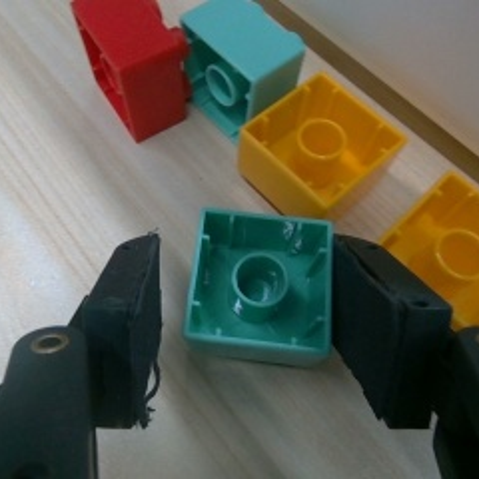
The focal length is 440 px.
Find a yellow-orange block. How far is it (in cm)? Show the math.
Position in the image: (318, 142)
Edge pixels: (263, 195), (358, 101)
Size in the image = √((358 − 263)² + (195 − 101)²) = 134 px
Real size ≈ 3.6 cm
Depth = focal length × real size / size in the image = 440 × 3.6 / 134 = 11.8 cm
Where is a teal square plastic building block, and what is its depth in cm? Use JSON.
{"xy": [240, 240], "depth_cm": 9.7}
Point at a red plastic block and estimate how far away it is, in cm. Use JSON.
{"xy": [134, 48], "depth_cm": 11.5}
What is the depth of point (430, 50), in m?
0.116
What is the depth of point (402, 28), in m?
0.119
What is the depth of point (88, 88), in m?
0.150
